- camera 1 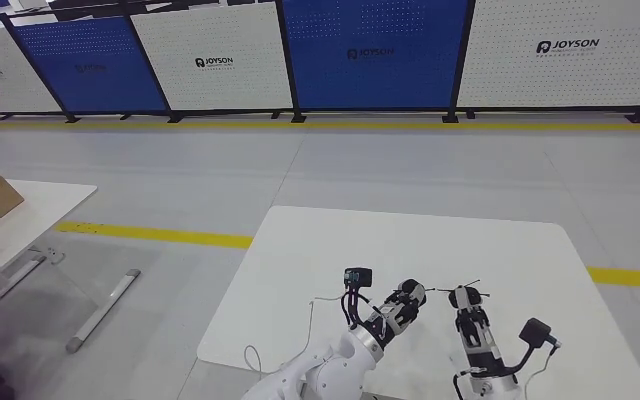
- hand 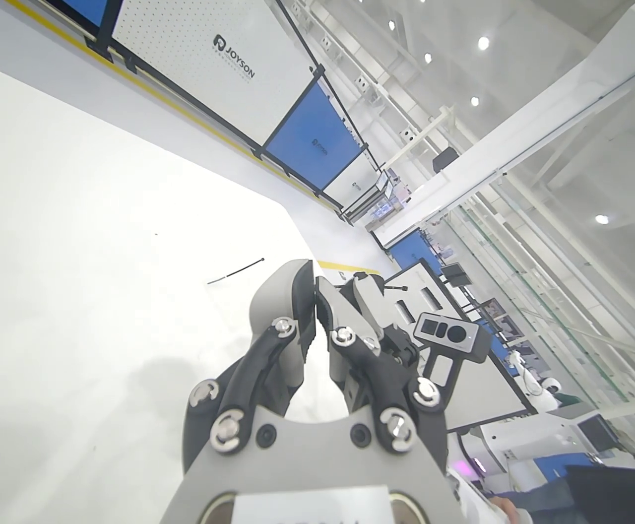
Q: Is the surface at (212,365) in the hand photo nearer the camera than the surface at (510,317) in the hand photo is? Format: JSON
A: {"estimate": true}
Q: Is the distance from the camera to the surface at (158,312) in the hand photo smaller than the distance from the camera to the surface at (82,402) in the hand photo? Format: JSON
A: {"estimate": false}
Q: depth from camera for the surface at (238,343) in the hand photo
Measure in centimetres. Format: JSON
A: {"estimate_cm": 30.4}
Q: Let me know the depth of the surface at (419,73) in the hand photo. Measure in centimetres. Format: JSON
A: {"estimate_cm": 446.7}
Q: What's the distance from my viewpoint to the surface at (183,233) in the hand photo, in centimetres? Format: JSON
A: {"estimate_cm": 33.6}
